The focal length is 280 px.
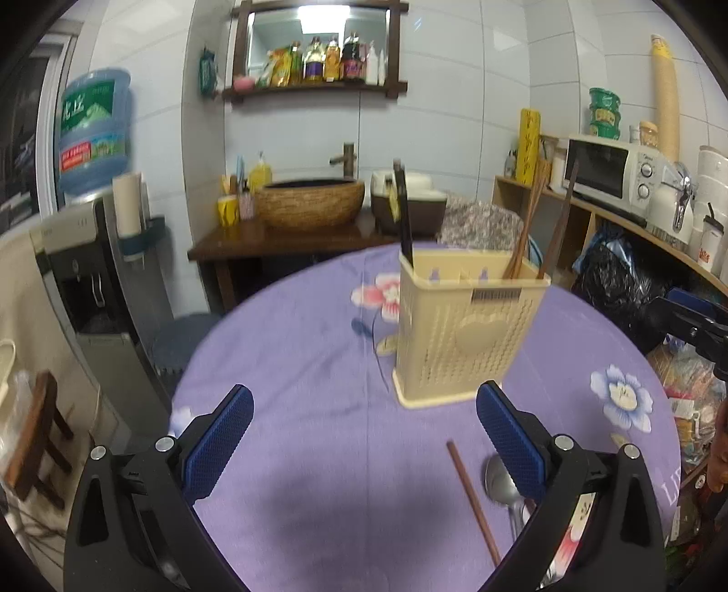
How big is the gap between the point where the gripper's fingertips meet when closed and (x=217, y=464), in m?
0.078

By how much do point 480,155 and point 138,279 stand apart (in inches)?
59.00

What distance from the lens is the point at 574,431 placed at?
0.784ft

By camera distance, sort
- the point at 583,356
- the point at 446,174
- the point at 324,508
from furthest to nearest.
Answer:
the point at 446,174 → the point at 583,356 → the point at 324,508

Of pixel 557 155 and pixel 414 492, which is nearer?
pixel 414 492

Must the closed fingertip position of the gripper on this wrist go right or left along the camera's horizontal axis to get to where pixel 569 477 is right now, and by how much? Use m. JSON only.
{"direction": "right", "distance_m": 0.051}

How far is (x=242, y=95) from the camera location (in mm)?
821

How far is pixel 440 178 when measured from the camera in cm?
117.8

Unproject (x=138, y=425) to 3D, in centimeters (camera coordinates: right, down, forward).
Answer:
(-92.7, 48.7, 78.1)

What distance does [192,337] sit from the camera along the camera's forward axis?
771mm

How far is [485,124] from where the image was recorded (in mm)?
1047

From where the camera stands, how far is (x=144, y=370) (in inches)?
26.17

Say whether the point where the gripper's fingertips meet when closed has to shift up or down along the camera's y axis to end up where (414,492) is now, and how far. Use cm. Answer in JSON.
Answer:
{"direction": "down", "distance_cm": 13.1}

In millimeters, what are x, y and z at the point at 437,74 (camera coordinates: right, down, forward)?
(322, -1039, 903)

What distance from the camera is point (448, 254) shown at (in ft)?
0.896

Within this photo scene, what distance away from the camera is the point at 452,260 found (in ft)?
0.895

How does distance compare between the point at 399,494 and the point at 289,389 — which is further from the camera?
the point at 289,389

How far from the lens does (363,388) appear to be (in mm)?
313

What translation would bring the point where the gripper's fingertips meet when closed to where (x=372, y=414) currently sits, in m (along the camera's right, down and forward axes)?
(0.008, 0.080, 0.151)

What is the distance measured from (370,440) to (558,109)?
147.1 centimetres

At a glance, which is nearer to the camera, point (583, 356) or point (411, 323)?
point (411, 323)

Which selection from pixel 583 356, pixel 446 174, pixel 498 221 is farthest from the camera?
pixel 446 174

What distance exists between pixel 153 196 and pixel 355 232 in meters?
0.697

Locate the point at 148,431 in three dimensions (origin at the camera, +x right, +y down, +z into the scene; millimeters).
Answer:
(-897, 518, 805)

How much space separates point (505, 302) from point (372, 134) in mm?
1099

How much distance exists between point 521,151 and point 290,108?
40.25 inches

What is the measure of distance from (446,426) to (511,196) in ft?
4.479
